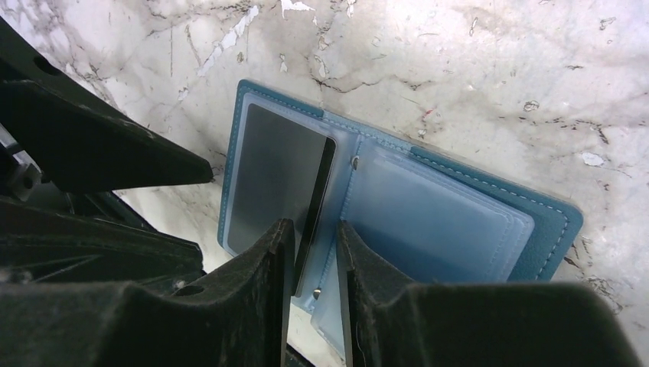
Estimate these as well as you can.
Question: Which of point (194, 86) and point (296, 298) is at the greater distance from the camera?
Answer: point (194, 86)

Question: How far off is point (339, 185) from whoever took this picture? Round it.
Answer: 0.14 m

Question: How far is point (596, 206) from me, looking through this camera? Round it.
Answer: 0.10 m

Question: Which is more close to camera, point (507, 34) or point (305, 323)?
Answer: point (507, 34)

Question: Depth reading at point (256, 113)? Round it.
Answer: 0.17 m

